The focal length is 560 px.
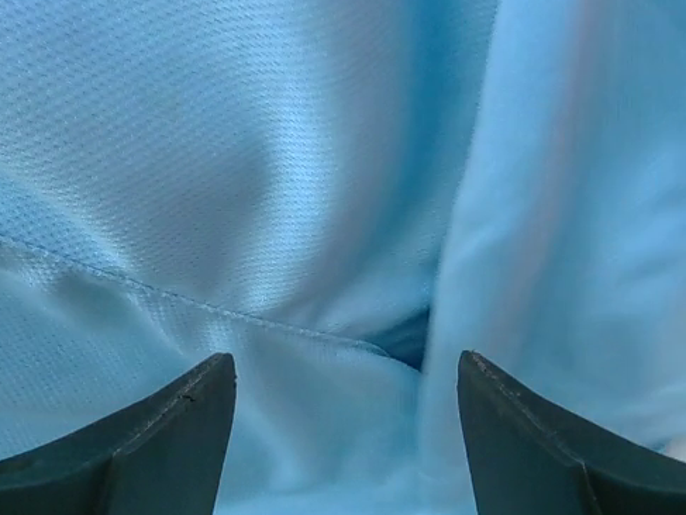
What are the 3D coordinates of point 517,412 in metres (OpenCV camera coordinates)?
(0.031, 0.028, 0.097)

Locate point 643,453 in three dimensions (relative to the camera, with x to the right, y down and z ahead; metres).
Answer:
(0.044, 0.029, 0.079)

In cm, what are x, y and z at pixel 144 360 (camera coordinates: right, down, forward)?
(-6.0, 3.1, 16.5)

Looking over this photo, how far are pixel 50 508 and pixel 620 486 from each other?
6.2 cm

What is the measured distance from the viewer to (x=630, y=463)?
0.07 m

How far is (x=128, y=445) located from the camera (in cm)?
8.2

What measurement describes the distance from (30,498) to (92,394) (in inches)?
4.58

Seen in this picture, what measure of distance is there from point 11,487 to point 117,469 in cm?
2.0

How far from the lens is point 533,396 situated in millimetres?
106

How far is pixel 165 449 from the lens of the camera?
92mm

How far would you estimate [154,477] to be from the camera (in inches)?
3.42

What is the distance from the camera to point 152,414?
9.7 centimetres

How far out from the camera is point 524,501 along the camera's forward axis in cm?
8.9

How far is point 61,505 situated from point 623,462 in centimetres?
7.2

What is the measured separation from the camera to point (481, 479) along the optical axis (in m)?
0.12

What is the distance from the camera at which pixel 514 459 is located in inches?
3.74
